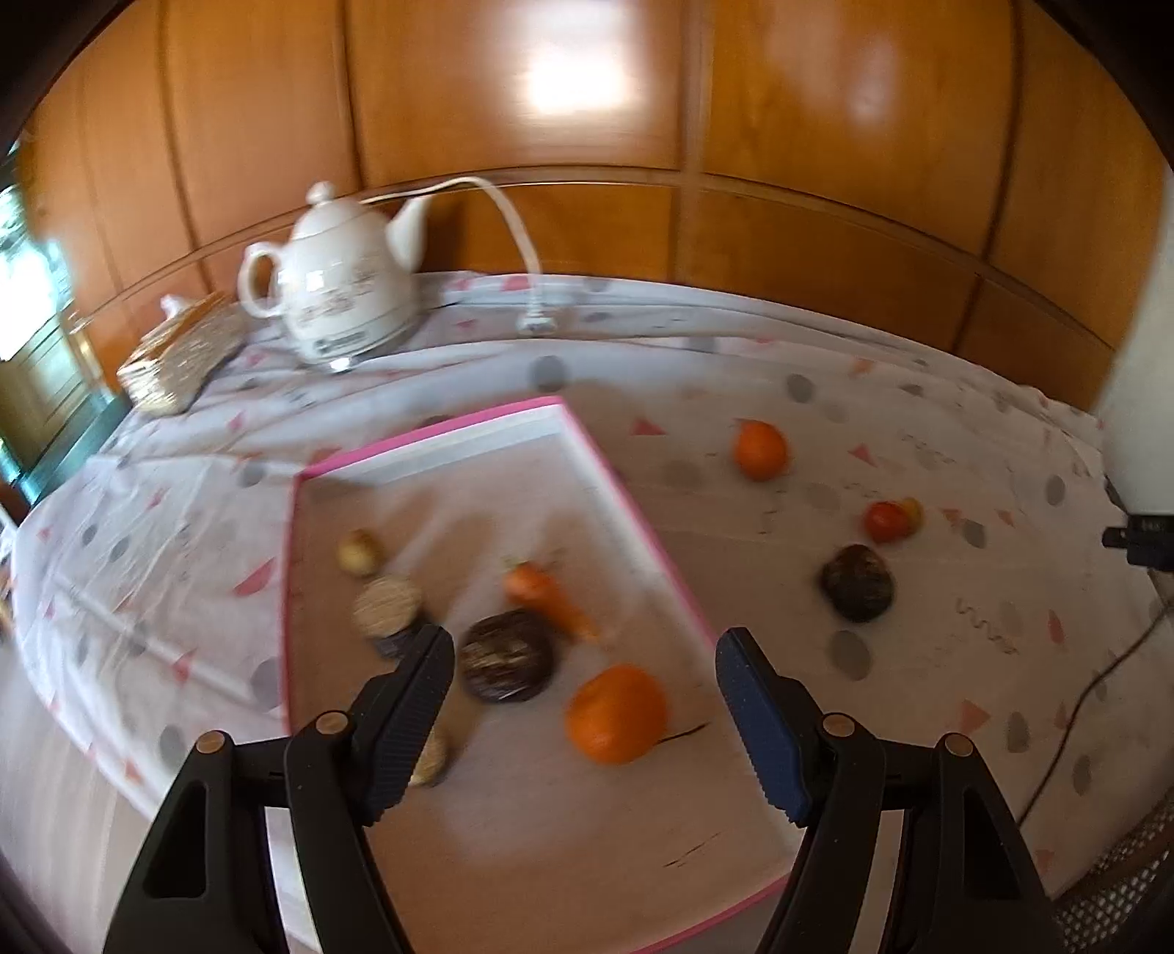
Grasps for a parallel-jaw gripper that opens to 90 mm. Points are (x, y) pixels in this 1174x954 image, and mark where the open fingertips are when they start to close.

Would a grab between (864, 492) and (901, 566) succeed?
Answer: Yes

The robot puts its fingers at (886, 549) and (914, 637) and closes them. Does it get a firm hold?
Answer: No

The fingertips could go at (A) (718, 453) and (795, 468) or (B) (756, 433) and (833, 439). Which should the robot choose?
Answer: A

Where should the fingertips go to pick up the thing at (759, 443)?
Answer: [[719, 447], [797, 478]]

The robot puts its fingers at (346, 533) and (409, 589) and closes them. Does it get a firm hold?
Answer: No

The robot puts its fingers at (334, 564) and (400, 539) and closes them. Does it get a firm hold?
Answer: Yes

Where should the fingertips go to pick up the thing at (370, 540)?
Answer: [[338, 587], [401, 542]]

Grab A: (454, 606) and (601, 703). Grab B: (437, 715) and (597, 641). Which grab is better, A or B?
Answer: B

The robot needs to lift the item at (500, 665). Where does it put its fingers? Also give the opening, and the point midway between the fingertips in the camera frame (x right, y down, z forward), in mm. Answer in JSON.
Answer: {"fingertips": [[445, 689], [576, 637]], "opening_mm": 66, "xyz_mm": [-33, 70, 197]}

